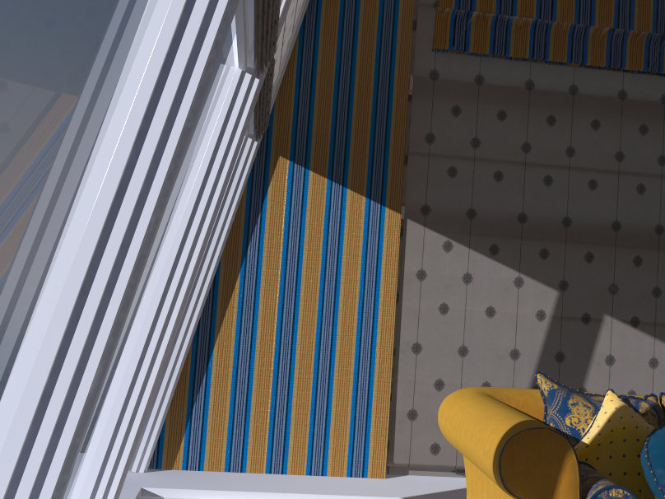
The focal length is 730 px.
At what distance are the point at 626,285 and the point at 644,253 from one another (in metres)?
0.25

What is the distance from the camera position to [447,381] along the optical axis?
475cm

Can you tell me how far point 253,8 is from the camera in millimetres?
2448

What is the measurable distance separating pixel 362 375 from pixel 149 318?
1.95 m

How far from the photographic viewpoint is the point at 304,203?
4668mm

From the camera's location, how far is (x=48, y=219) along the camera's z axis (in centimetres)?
2097

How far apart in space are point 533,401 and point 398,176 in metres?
1.83

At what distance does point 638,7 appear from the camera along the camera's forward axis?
15.9ft

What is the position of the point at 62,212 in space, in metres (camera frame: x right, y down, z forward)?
(-7.76, -1.05, 20.99)

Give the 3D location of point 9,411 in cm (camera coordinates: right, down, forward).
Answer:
(-229, 115, 521)

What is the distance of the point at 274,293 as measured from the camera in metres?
4.62

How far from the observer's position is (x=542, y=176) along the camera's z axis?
488 centimetres

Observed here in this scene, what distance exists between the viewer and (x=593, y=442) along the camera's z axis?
3.00m

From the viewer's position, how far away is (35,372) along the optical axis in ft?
5.02

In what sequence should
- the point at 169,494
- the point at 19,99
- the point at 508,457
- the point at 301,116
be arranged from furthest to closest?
the point at 19,99 → the point at 301,116 → the point at 169,494 → the point at 508,457

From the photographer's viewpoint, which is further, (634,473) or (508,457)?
(634,473)

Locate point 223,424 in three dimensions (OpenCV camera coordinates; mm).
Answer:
(-676, 1085, 4551)

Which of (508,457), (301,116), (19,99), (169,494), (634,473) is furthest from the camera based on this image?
(19,99)

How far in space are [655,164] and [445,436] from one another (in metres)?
2.70

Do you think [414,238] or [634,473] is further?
[414,238]

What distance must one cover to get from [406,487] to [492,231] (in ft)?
5.63

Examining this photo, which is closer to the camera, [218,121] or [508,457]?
[508,457]

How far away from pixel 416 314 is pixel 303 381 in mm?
843
